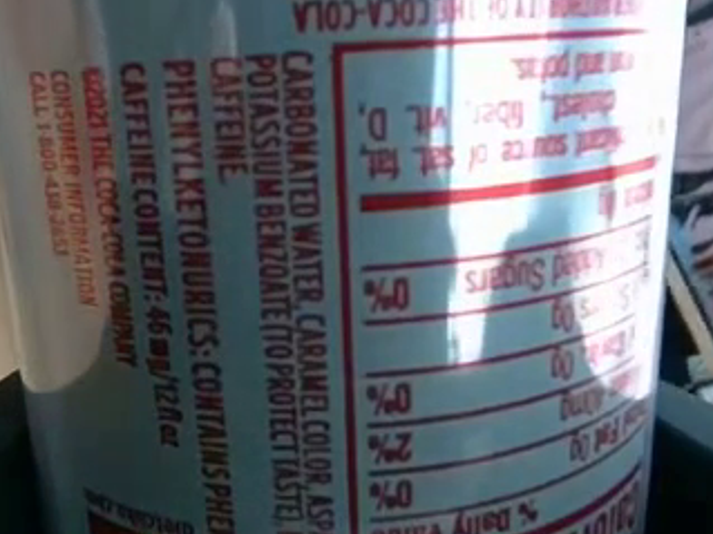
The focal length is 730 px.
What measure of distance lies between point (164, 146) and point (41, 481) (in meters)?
0.039

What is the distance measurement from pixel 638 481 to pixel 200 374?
0.045m

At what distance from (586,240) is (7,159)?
0.052 m

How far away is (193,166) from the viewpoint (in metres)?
0.056

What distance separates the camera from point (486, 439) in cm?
6.2

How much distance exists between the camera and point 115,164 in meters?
0.057

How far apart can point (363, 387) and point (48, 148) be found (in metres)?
0.033

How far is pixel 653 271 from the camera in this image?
7.3 cm

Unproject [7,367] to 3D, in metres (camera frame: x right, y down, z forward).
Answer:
(-0.167, 0.048, 0.332)

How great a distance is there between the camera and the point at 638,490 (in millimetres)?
75

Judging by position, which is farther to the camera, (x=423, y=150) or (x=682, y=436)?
(x=682, y=436)

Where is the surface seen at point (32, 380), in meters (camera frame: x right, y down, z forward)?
(-0.032, 0.011, 0.069)

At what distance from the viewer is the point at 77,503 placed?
0.067 meters

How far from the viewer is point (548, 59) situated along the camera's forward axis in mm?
59

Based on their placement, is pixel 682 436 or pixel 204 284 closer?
pixel 204 284

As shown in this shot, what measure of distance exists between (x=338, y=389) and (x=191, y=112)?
0.082 ft

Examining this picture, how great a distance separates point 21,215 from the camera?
0.207 feet

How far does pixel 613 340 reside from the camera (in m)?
0.068

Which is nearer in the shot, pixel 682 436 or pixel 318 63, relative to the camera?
pixel 318 63

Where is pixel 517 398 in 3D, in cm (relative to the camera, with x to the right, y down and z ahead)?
(1.3, 1.1, 6.3)
